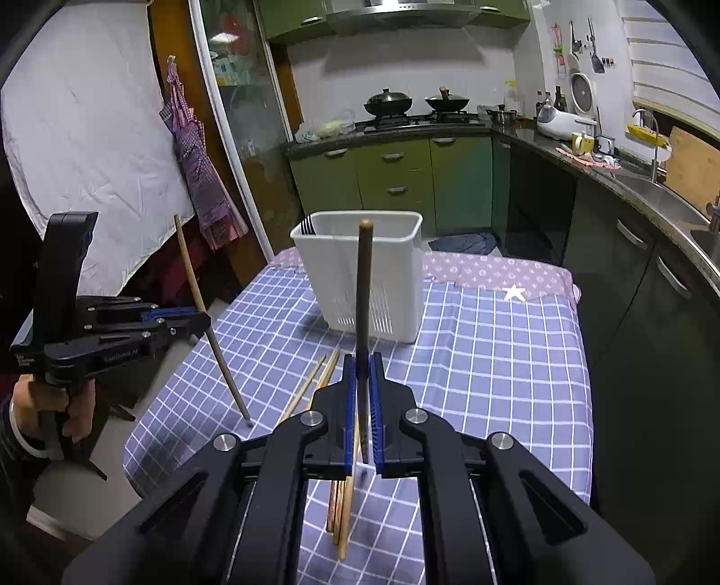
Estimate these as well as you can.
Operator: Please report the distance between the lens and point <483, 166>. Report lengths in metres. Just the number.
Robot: 1.5
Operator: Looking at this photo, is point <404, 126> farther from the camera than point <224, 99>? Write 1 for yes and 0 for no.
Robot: 1
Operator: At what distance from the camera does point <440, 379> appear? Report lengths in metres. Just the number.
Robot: 0.3
